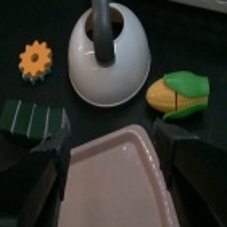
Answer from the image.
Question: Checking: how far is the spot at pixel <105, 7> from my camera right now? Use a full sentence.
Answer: The spot at pixel <105, 7> is at a depth of 12.1 inches.

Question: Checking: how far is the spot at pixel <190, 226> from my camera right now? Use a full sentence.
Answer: The spot at pixel <190, 226> is at a depth of 4.4 inches.

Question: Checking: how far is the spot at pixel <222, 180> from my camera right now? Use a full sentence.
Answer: The spot at pixel <222, 180> is at a depth of 3.4 inches.

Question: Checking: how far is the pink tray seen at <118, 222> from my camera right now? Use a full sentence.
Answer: The pink tray seen at <118, 222> is at a depth of 12.1 inches.

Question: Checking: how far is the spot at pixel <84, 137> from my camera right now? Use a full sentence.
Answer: The spot at pixel <84, 137> is at a depth of 14.0 inches.

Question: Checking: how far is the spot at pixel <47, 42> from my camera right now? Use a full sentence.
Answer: The spot at pixel <47, 42> is at a depth of 17.0 inches.

